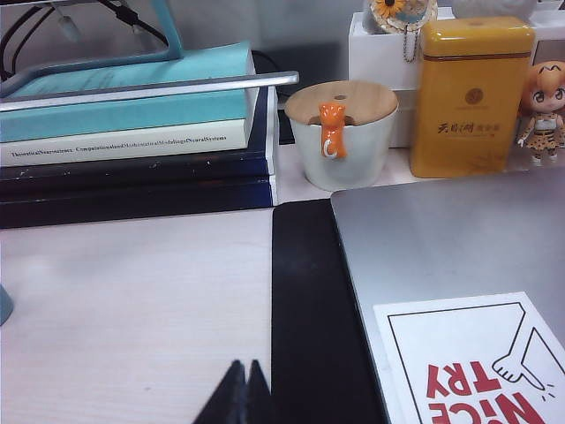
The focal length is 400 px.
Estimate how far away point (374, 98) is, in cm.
37.9
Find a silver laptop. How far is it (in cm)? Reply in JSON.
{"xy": [441, 238], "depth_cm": 29.9}
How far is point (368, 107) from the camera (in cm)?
37.1
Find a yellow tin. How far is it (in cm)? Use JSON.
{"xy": [473, 93], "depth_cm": 33.2}
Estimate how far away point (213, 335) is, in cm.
27.1
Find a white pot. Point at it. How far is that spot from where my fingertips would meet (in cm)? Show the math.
Where the fingertips would meet: at (250, 367), depth ≈ 9.6 cm
White pot: at (340, 137), depth ≈ 33.8 cm
Forward = object depth − fingertip depth = 33.8 − 9.6 = 24.2 cm
Right of the fingertips ≈ 5.3 cm
Down from the fingertips ≈ -9.9 cm
Total distance = √(forward² + right² + down²) = √(24.2² + 5.3² + (-9.9)²) = 26.7 cm
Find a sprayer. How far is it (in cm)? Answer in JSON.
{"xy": [3, 305], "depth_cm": 29.4}
